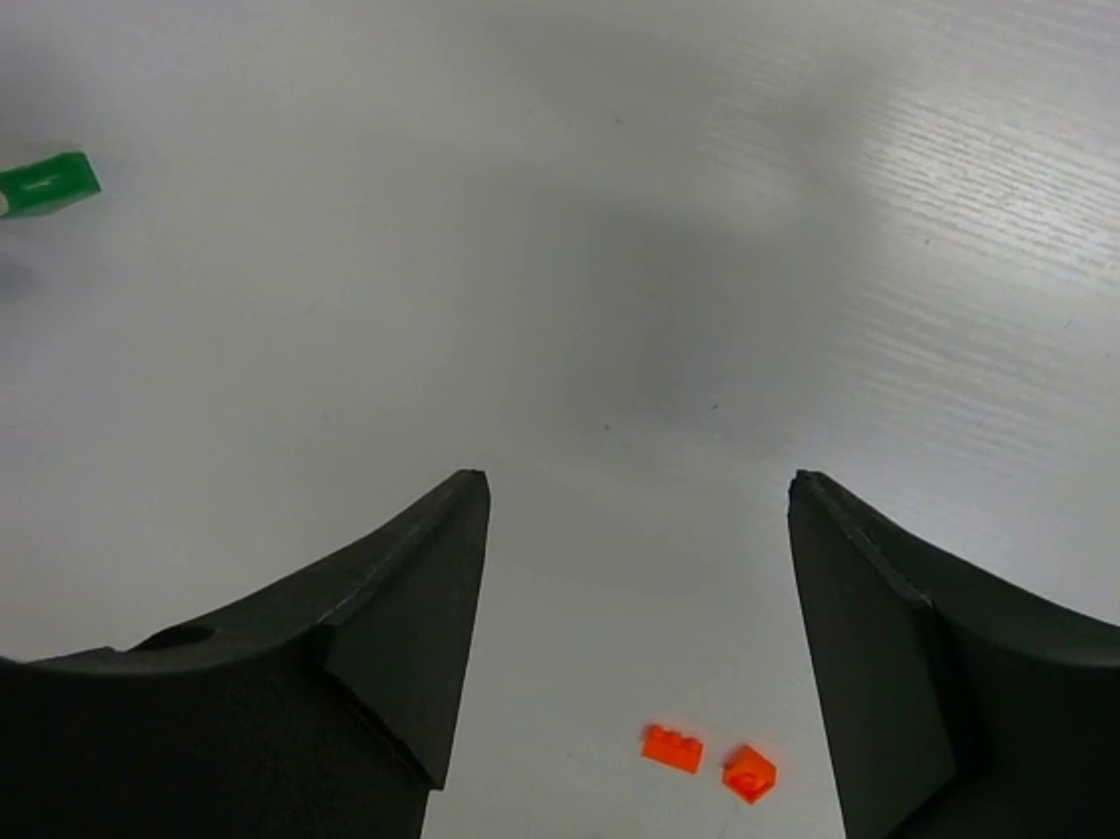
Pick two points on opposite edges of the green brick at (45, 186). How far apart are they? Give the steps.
Physical size ≈ 1.8 cm
Edges: (37, 162), (53, 209)
Apparent size = √((53 − 37)² + (209 − 162)²) = 50 px
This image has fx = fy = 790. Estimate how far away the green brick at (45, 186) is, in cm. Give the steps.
Distance = focal length × physical size / apparent size = 790 × 1.8 / 50 = 28.4 cm
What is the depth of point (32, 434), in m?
0.349
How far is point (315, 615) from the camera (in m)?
0.080
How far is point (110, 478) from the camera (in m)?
0.346
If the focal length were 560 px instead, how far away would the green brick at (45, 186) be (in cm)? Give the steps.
Distance = focal length × physical size / apparent size = 560 × 1.8 / 50 = 20.2 cm
